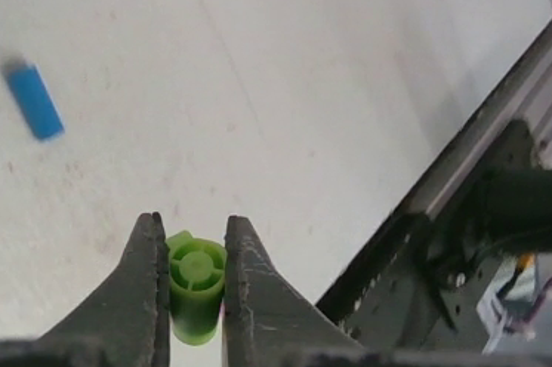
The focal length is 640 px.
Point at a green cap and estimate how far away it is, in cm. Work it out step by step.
Position in the image: (196, 256)
Endpoints: (196, 238), (200, 343)
Size in the image = √((200 − 196)² + (343 − 238)²) = 105 px
True size ≈ 2.1 cm
Depth = focal length × true size ÷ size in the image = 640 × 2.1 ÷ 105 = 12.8 cm
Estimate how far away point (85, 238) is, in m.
0.28
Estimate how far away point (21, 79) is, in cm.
25.9
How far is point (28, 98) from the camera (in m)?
0.26
